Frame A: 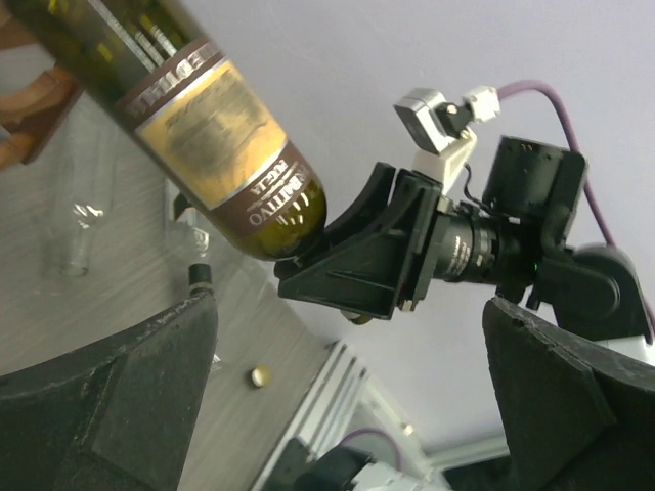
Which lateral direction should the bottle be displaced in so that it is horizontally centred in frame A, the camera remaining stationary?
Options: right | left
right
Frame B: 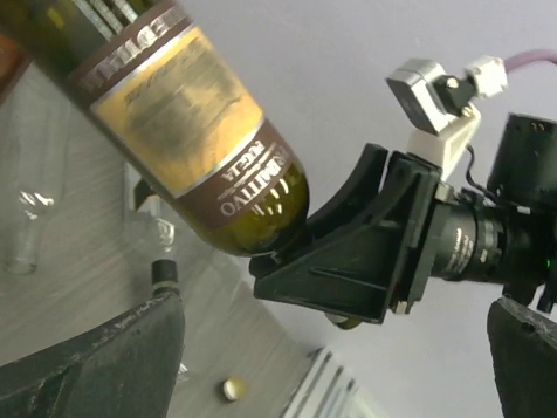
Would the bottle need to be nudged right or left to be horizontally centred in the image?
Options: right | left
right
